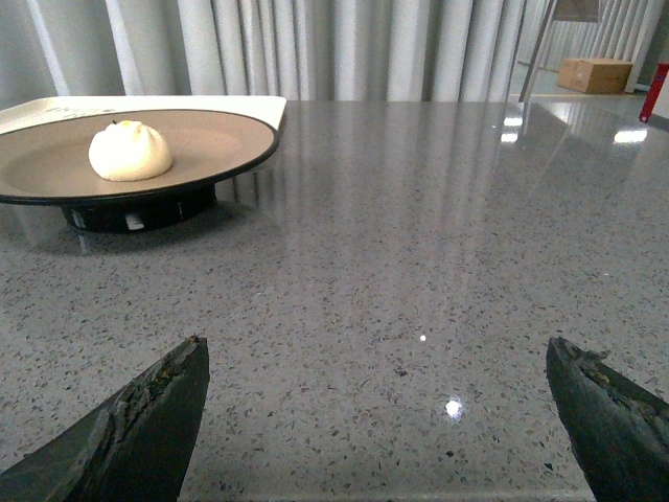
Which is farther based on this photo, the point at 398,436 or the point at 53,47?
the point at 53,47

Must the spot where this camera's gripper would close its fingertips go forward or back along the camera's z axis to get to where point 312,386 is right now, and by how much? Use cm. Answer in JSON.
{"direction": "forward", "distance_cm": 7.0}

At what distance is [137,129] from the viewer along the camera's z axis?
0.994 ft

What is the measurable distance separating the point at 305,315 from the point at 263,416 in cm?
6.3

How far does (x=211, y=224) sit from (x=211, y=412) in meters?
0.170

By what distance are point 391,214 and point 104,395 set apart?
0.736 feet

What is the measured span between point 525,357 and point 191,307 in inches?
6.45

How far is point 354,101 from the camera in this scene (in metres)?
0.690

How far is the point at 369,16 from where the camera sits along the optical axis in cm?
65.7

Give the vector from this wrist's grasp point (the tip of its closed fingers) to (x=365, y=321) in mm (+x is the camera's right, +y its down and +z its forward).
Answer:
(7, 10, 107)

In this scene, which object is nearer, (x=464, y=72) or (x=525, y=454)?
(x=525, y=454)

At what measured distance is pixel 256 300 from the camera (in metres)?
0.223

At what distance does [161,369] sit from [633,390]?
0.092 m

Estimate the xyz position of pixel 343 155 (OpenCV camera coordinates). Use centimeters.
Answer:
(0.9, -10.9, 45.0)

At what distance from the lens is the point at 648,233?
29.4cm

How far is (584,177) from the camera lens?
15.52 inches

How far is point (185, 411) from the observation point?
3.40 inches

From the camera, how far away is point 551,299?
0.225m

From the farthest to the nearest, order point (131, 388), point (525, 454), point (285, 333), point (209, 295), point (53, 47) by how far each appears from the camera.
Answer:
point (53, 47)
point (209, 295)
point (285, 333)
point (525, 454)
point (131, 388)

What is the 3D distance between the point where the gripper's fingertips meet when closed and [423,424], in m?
0.073

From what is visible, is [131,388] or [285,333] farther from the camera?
[285,333]

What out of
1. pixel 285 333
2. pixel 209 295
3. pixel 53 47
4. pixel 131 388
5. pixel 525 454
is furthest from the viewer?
pixel 53 47

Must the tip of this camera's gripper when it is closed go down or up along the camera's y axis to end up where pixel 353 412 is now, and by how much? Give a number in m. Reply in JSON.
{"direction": "down", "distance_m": 0.038}

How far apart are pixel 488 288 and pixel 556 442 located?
99 millimetres

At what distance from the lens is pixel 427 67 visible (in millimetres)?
697

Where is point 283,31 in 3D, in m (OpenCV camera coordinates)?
(-0.079, -0.348, 0.641)

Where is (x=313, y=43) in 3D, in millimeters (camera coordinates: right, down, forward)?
(-35, -338, 659)
